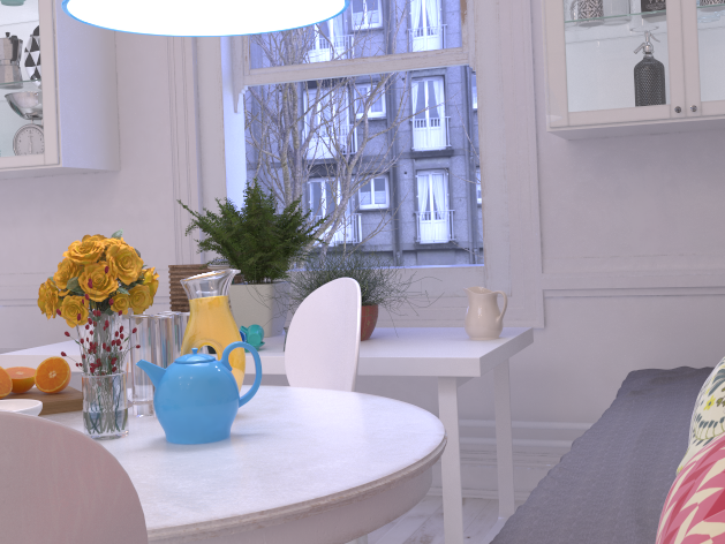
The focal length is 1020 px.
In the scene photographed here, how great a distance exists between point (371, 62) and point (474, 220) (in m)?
3.29

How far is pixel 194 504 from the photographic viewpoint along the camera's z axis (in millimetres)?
1273

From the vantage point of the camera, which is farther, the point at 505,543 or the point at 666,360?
the point at 666,360

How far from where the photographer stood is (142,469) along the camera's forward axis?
4.82ft

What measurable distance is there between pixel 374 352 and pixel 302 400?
2.71 feet

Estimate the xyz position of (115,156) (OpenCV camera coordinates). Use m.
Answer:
(-1.00, -0.47, 4.10)

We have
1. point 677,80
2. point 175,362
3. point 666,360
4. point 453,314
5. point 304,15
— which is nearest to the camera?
point 175,362

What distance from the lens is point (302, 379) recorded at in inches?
102

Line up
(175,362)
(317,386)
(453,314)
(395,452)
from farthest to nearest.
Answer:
(453,314) → (317,386) → (175,362) → (395,452)

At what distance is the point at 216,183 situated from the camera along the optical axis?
403 centimetres

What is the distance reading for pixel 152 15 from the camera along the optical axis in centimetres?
223

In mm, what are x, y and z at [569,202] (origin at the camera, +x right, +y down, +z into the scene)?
(714, -241, 3525)

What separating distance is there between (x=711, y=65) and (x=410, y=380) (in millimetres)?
1525

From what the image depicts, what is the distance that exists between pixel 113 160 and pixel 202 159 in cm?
37

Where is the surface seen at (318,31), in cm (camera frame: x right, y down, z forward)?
(-17, -94, 396)

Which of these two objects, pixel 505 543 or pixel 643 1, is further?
pixel 643 1

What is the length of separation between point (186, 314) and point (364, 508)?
0.66 meters

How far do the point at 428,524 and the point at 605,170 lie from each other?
52.0 inches

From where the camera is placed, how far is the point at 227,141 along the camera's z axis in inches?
159

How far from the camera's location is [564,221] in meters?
3.54

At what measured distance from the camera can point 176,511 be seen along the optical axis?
49.0 inches

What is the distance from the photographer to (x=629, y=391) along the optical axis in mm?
2778

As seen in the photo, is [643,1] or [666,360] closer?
[643,1]
